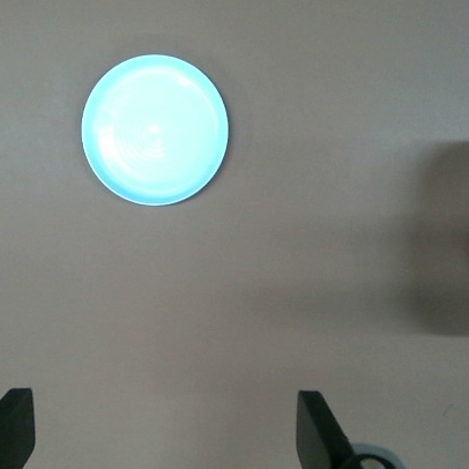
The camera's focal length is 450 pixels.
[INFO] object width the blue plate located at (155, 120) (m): 0.18
